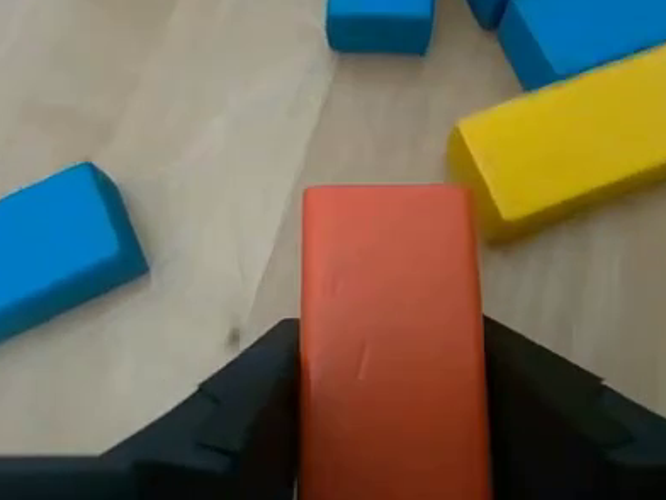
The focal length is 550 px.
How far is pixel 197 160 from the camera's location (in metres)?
0.129

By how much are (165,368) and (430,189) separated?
0.218ft

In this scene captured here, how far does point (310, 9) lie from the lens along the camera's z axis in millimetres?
140

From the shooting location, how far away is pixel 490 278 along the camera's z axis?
119 millimetres

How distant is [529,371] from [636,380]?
4.8cm

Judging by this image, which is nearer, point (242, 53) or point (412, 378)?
point (412, 378)

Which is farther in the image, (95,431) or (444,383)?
(95,431)

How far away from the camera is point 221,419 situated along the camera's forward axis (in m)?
0.066

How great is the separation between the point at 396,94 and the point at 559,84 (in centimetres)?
3.6

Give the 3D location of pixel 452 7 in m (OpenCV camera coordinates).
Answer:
(0.030, -0.061, 0.139)

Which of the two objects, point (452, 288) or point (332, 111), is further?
point (332, 111)

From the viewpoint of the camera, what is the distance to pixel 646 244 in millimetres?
121

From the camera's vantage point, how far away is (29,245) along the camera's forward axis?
10.8 centimetres

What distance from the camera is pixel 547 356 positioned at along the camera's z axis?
0.280 ft

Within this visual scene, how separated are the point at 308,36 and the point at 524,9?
5.1 cm

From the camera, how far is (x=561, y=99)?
115 millimetres

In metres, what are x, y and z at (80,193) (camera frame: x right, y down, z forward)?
(-0.051, -0.012, 0.111)
